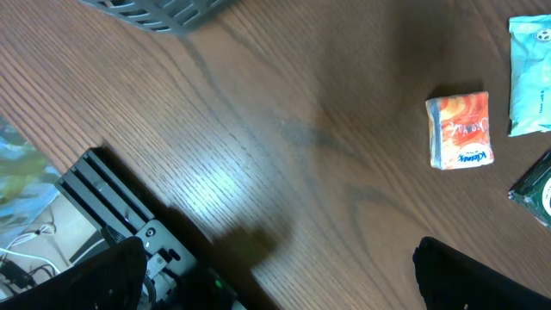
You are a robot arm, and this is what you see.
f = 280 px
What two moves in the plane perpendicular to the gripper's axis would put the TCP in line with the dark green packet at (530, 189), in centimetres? 26.3 cm right, then 8.6 cm down
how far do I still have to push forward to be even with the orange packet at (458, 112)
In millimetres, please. 190 mm
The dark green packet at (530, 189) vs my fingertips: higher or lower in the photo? higher
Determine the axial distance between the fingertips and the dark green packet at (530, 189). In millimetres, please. 172 mm
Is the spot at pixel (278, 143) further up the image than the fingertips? yes
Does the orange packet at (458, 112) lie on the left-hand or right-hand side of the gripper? right
